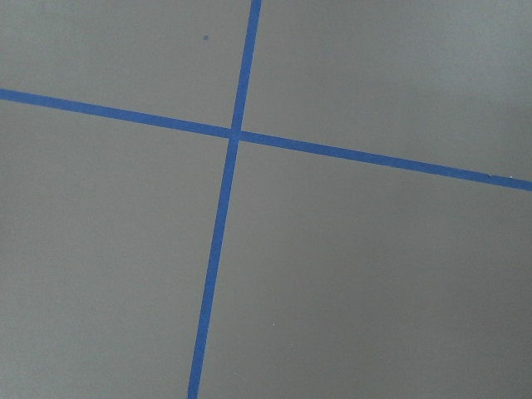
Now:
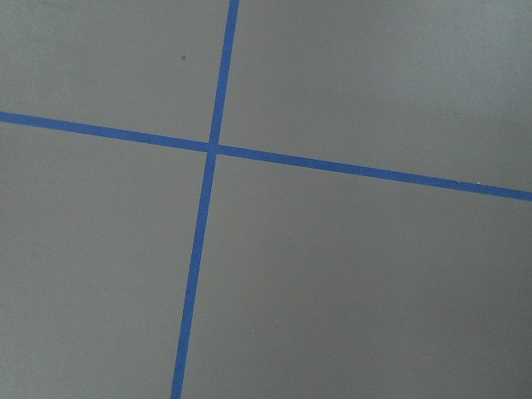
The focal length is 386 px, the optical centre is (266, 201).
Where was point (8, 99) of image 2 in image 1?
[22, 78]
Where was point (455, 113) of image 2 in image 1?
[489, 103]
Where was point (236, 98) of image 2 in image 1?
[260, 82]
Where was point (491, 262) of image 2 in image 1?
[522, 260]
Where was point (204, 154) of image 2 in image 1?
[226, 140]
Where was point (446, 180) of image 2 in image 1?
[478, 173]
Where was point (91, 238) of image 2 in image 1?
[107, 225]
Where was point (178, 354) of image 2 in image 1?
[195, 348]
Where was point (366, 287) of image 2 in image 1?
[392, 283]
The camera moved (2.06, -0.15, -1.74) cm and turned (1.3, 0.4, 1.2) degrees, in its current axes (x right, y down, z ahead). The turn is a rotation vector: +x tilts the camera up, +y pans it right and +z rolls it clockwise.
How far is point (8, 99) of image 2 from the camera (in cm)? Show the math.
In image 1: (22, 78)
Lens distortion: small
Corrected for the turn = (22, 78) rotated by (-1.3, -0.4, -1.2) degrees = (17, 92)
Shift in x = 17 - 8 = 9 px, too small to triangulate
Depth by eye: about 38.2 cm
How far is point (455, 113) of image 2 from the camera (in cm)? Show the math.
In image 1: (489, 103)
Lens distortion: small
Corrected for the turn = (489, 103) rotated by (-1.3, -0.4, -1.2) degrees = (482, 108)
Shift in x = 482 - 455 = 27 px
Pixels from centre = 482 - 266 = 216 px
Depth = (focal length * move right - pixels from centre * move ahead) / shift = (386 * 2.06 - 216 * (-1.74)) / 27 = (795.16 - (-375.84)) / 27 = 1171 / 27 = 43.4 cm
